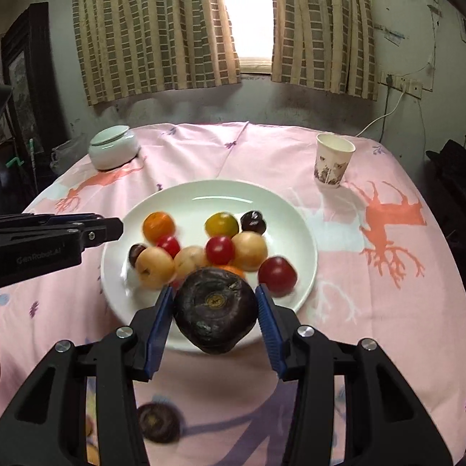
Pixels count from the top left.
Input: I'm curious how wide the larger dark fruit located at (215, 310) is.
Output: 4.4 cm
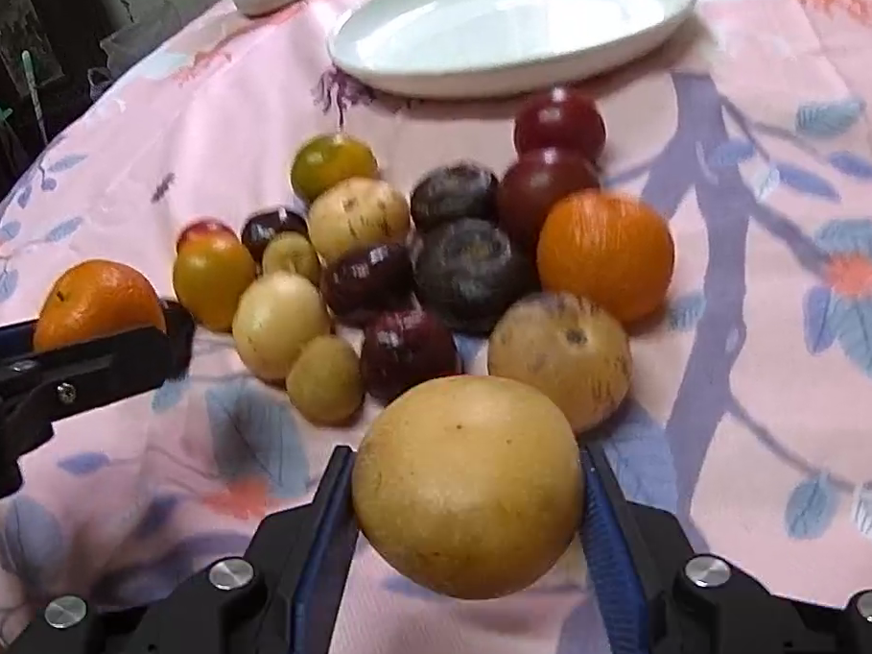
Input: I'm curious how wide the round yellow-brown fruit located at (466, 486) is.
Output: 4.2 cm
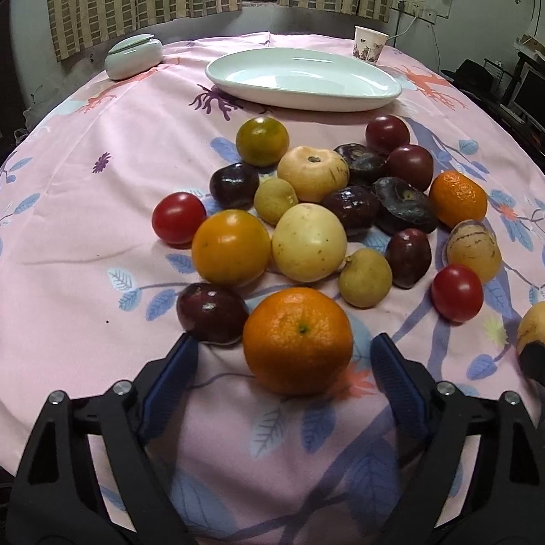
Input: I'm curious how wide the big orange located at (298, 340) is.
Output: 4.3 cm
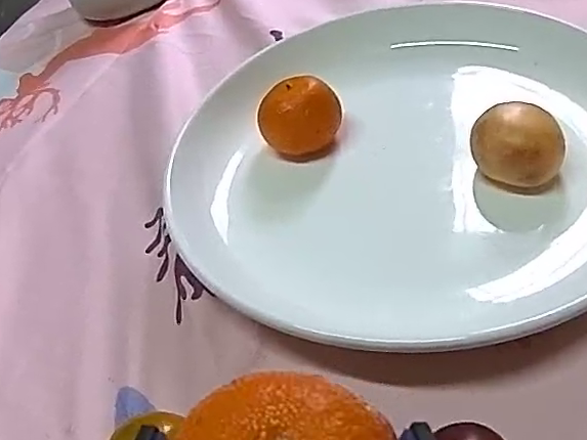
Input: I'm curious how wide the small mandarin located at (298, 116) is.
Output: 4.5 cm
